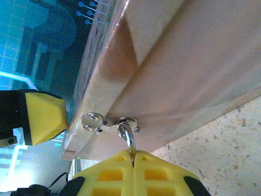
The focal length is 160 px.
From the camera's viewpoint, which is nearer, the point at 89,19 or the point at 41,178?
the point at 89,19

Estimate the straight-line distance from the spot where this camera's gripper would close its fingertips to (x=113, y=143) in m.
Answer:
0.048

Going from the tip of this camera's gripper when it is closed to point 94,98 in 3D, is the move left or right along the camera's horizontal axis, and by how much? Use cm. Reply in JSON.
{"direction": "left", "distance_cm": 2.0}

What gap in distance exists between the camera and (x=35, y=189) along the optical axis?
40.1 cm

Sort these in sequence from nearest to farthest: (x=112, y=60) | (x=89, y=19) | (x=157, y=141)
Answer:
(x=112, y=60) → (x=157, y=141) → (x=89, y=19)

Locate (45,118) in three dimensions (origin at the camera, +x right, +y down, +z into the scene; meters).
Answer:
(-0.085, 0.019, 0.157)

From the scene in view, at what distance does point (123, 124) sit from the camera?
0.097 m

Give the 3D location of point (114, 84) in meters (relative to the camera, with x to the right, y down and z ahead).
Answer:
(-0.007, -0.007, 0.072)

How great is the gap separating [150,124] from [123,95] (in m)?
0.038

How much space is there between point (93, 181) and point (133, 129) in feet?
0.161

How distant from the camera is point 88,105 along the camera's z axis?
0.085 m

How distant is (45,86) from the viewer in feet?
2.128

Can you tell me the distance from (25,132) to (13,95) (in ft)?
0.144

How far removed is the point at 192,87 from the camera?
3.07 inches

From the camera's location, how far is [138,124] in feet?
0.348

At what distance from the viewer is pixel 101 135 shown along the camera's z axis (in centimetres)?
12.2

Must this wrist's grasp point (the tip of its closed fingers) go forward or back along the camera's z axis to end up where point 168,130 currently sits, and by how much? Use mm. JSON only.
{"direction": "forward", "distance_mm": 26}

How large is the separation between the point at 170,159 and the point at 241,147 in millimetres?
63

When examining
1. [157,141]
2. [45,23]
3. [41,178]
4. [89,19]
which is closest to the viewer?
[157,141]

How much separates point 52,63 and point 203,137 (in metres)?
0.668

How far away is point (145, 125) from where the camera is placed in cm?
10.8

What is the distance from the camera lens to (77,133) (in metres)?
0.115

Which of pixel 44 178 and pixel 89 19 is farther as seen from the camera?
pixel 44 178

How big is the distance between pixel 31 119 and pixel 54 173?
0.675 metres

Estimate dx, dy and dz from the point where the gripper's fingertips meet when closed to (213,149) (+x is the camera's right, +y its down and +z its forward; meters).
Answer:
(0.052, -0.002, 0.011)

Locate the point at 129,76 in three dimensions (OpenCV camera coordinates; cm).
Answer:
(-0.1, -1.0, 6.9)

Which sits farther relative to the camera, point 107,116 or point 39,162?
point 39,162
